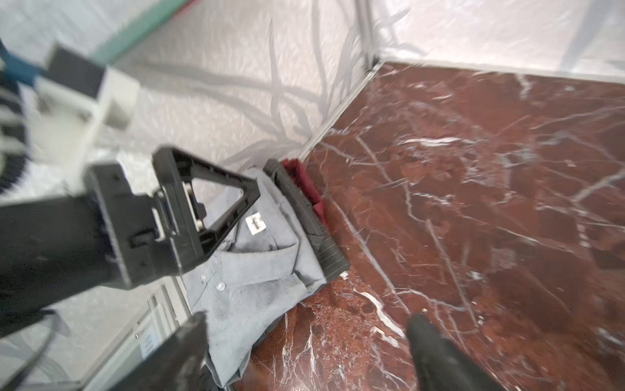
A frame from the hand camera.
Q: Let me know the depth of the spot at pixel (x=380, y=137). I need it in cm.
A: 46.3 cm
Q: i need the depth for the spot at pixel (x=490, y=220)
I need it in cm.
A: 31.2 cm
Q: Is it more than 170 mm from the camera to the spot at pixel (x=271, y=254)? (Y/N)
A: Y
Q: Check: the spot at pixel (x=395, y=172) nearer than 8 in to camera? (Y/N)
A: N
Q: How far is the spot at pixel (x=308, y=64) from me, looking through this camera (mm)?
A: 523 mm
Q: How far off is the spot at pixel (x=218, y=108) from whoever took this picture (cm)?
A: 43.3 cm
